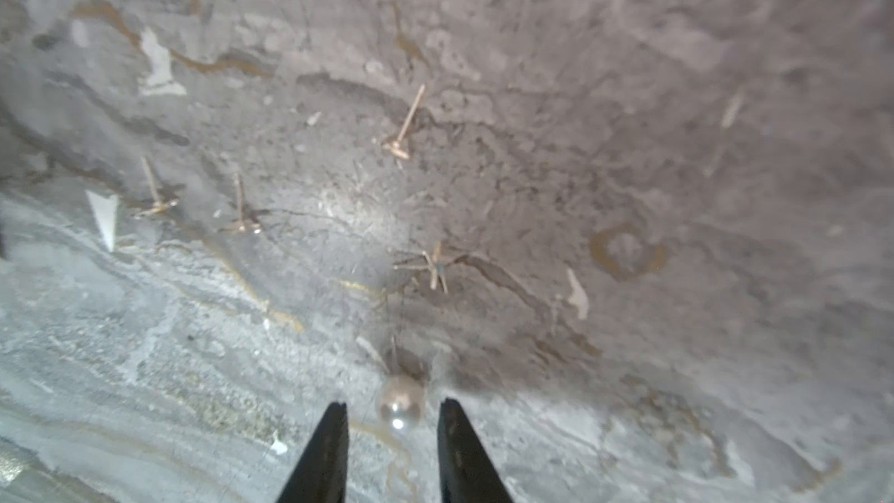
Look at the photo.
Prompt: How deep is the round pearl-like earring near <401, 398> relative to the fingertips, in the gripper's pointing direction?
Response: 0.9 centimeters

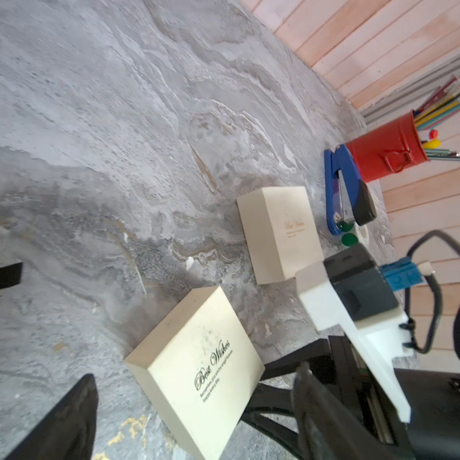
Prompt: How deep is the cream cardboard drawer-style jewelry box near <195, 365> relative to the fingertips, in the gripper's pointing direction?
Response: 5.3 centimeters

